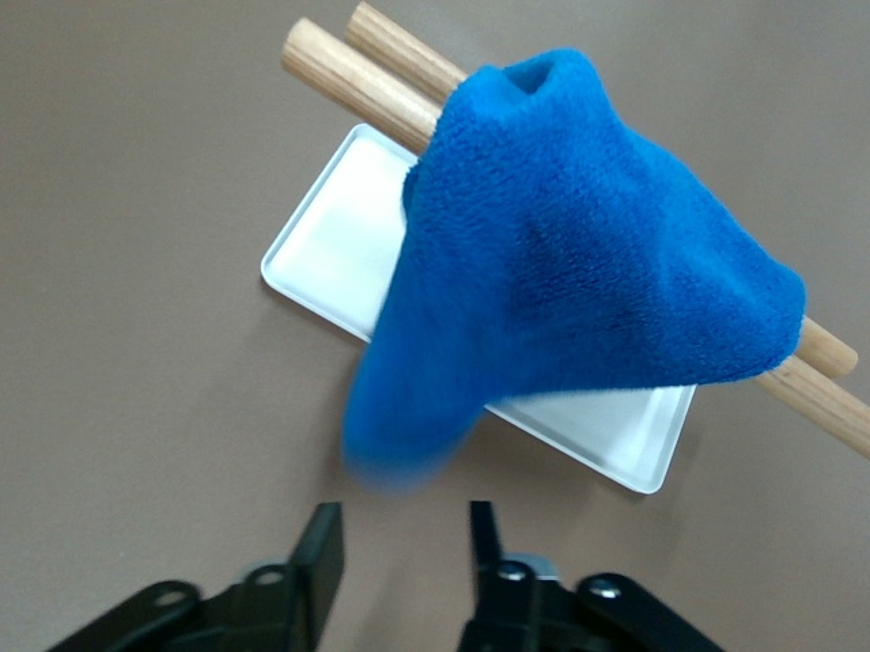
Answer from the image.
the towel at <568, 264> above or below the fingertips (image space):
Above.
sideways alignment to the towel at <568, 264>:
Right by 47 mm.
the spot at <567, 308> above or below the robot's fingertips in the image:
Above.
